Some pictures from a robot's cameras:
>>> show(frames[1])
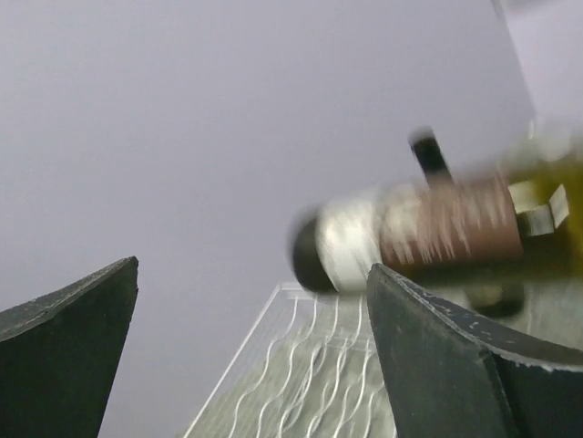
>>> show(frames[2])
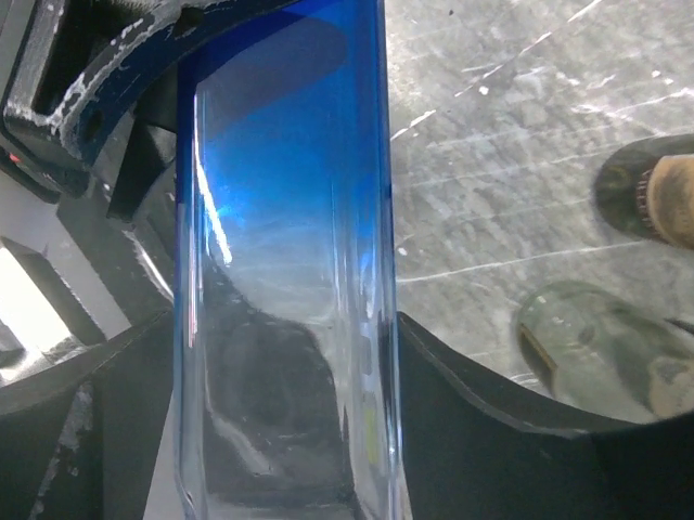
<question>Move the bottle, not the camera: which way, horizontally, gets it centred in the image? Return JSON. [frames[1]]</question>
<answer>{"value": "left"}</answer>
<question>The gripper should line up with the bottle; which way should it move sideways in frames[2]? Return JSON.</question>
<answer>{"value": "right"}</answer>
